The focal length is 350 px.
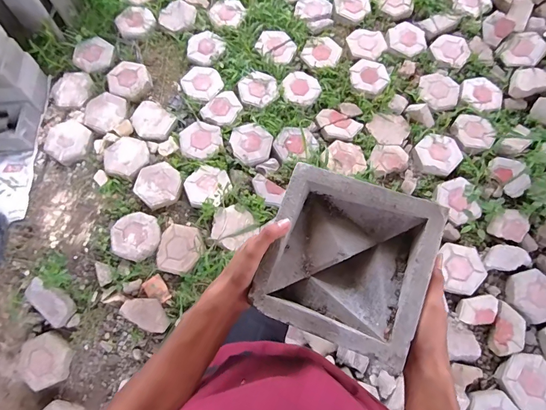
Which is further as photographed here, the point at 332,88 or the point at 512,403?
the point at 332,88

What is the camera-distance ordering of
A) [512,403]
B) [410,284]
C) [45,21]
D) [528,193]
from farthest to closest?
[45,21]
[528,193]
[512,403]
[410,284]

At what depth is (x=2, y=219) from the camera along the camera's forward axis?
4.932ft

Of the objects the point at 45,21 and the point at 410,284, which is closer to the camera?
the point at 410,284

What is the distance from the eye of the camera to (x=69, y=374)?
138.4 cm

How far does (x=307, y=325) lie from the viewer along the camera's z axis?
0.421 m

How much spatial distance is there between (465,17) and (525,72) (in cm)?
43.1

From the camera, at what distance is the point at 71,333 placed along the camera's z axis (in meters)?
1.410

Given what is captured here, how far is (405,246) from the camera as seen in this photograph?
46.2 centimetres

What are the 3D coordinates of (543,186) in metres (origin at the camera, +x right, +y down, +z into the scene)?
(1.152, -0.078, 1.479)

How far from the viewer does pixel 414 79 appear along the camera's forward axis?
1.773m

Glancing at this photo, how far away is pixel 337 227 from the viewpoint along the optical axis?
18.64 inches

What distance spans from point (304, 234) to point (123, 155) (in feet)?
4.486

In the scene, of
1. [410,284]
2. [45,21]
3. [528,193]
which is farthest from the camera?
[45,21]

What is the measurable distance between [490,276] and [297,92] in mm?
1217

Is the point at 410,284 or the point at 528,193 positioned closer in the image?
the point at 410,284

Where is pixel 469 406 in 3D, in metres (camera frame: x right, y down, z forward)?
(0.703, 0.720, 1.247)

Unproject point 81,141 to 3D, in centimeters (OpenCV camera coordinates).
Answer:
(-90.9, -30.2, 165.3)

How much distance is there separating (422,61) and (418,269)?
171.7 cm

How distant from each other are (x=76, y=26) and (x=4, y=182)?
0.886 m

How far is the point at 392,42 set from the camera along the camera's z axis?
1.800m

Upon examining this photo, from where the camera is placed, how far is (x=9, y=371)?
141.7 centimetres

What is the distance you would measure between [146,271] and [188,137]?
25.37 inches
